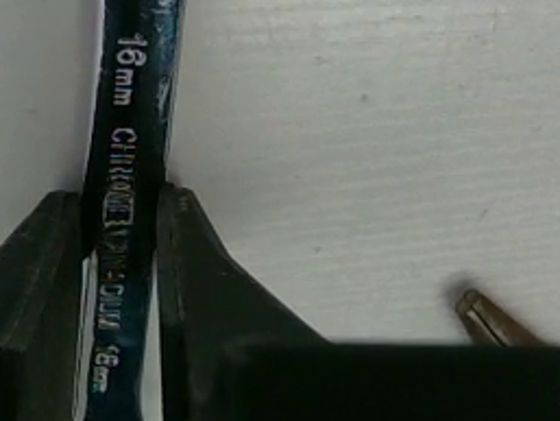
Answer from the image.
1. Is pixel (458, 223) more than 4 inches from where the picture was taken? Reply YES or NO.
YES
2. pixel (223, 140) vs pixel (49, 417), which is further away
Pixel (223, 140).
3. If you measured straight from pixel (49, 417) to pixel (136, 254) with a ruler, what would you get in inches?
Close to 1.9 inches.
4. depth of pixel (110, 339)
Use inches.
Roughly 6.0 inches from the viewpoint.
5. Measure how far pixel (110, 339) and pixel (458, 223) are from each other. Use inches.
Roughly 2.6 inches.
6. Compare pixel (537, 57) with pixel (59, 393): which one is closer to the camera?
Pixel (59, 393) is closest.
